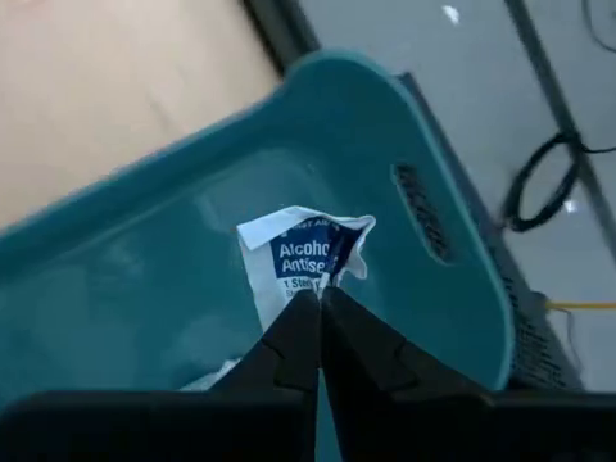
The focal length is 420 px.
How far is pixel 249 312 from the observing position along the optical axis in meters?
0.201

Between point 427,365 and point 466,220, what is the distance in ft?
0.334

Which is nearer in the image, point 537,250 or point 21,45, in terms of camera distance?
point 21,45

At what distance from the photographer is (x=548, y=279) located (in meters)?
0.766

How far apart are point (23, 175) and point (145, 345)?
0.094m

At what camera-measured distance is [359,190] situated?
198 millimetres

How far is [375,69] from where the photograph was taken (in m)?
0.141

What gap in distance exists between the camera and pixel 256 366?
6.4cm

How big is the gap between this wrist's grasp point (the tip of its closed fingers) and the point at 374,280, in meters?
0.113

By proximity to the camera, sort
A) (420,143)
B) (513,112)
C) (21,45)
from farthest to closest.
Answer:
1. (513,112)
2. (21,45)
3. (420,143)

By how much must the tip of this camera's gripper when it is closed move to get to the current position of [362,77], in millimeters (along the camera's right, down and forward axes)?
(17, -72, 35)

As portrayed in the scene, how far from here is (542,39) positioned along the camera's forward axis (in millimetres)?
761

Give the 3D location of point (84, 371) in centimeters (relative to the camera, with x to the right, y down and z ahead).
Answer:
(-10.1, 6.3, 17.8)

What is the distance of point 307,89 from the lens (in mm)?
154

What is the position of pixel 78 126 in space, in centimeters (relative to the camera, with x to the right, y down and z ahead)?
(-10.4, -4.8, 18.0)

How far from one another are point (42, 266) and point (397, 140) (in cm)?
15.8

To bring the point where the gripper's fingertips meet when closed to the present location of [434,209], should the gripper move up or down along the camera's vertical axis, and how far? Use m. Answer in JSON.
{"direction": "up", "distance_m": 0.027}

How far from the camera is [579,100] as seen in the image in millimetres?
796

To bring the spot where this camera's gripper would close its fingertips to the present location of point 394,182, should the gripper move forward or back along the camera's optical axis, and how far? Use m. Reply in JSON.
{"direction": "forward", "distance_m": 0.064}

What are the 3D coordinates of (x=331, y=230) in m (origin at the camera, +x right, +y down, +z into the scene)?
(0.007, 0.000, 0.122)

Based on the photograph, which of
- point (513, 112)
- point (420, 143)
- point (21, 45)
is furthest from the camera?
point (513, 112)

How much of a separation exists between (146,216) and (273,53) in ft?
0.335

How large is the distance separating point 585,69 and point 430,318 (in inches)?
32.53

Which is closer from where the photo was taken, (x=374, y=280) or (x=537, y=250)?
(x=374, y=280)

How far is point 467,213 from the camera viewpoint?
15.7 cm

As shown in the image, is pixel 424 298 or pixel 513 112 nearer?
pixel 424 298

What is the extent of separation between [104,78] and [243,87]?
64 mm
